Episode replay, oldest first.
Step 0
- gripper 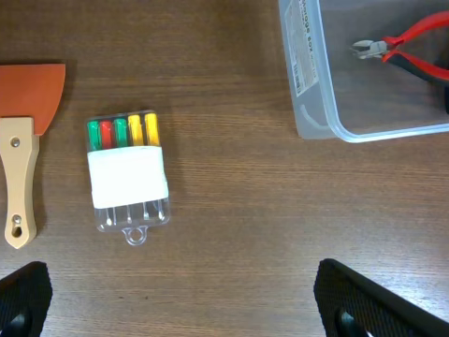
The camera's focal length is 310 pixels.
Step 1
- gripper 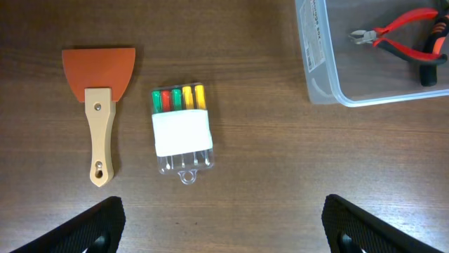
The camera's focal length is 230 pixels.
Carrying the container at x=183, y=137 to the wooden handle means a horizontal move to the left in the frame.
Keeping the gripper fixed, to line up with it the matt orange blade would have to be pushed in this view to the right.
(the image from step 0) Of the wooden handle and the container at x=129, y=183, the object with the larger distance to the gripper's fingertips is the wooden handle.
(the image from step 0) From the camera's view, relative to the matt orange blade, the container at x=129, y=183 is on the right.
